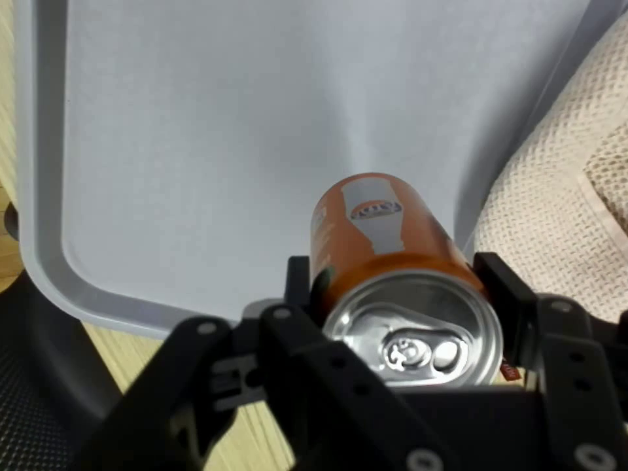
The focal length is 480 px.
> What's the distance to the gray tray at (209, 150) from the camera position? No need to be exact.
Roughly 0.29 metres from the viewpoint.
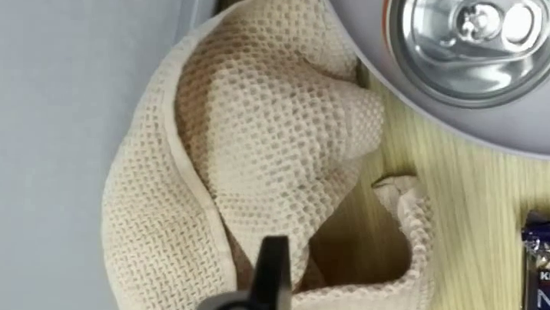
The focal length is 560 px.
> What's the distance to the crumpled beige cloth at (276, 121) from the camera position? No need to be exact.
Roughly 0.25 metres from the viewpoint.
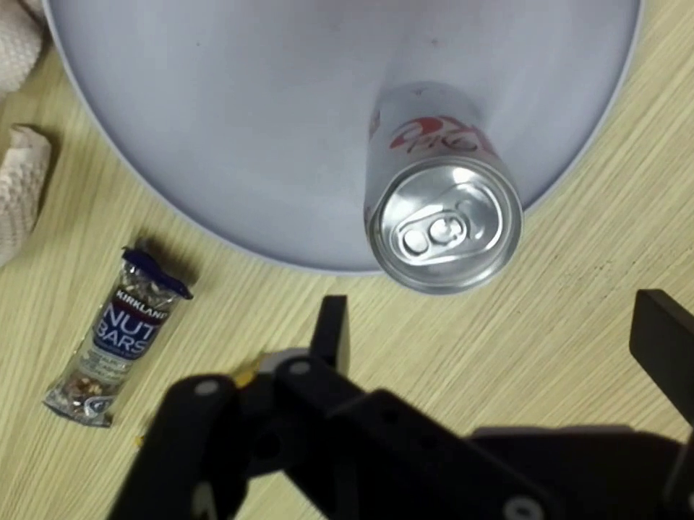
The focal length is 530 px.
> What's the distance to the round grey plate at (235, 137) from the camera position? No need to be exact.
Roughly 0.28 metres from the viewpoint.
